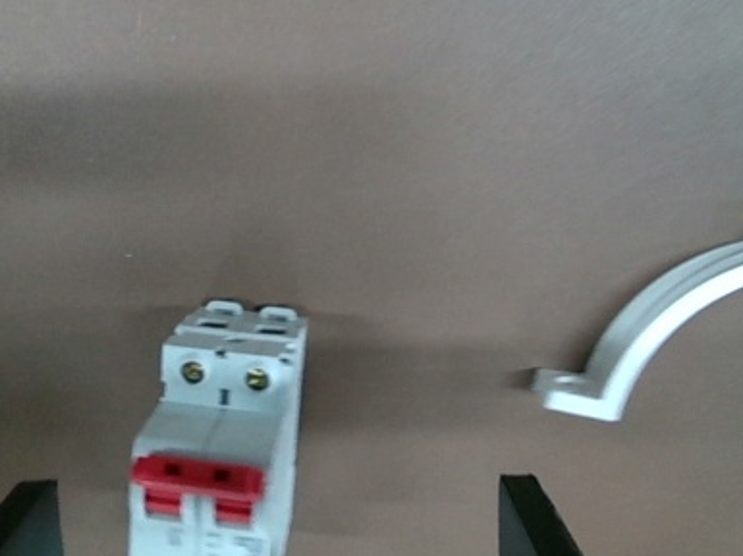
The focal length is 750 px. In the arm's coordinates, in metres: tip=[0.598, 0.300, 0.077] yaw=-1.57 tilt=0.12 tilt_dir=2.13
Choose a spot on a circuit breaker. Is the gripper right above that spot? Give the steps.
Circuit breaker: at (215, 448)
Spot straight below the gripper: (317, 360)
Offset right in the image ~ -0.020 m
Offset up in the image ~ -0.002 m
Image right, in the arm's axes = (cos(yaw), sin(yaw)) = (cos(-1.57), sin(-1.57)) = (0.001, -1.000)
Image up, in the arm's axes = (-sin(yaw), cos(yaw)) = (1.000, 0.001)
Move = offset right * image right + offset up * image up = -0.020 * (0.001, -1.000) + (-0.002) * (1.000, 0.001) = (-0.002, 0.020) m
Goal = tip + move = (0.598, 0.300) + (-0.002, 0.020) = (0.596, 0.320) m
Distance to move = sqrt((-0.002)**2 + 0.020**2) = 0.02010 m
Lined up (within 0.02 m)? 0.02010 >= 0.02, so no
